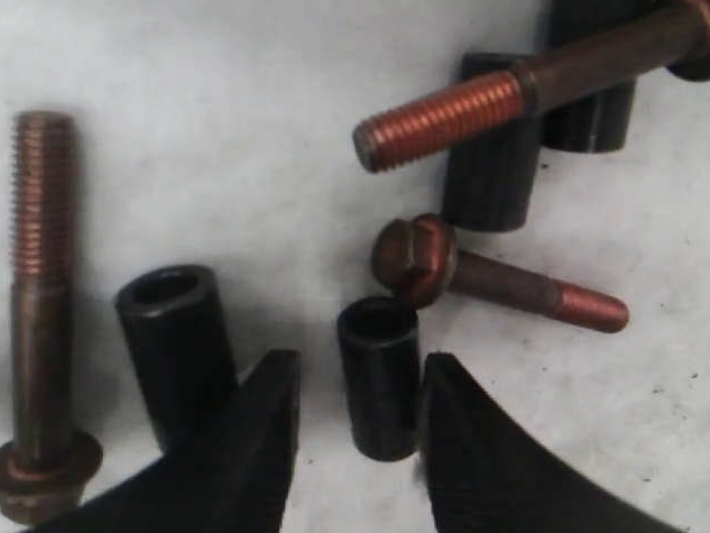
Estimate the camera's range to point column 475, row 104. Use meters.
0.085m.
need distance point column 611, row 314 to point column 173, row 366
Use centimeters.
9.9cm.
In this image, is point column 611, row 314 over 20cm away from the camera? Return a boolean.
False
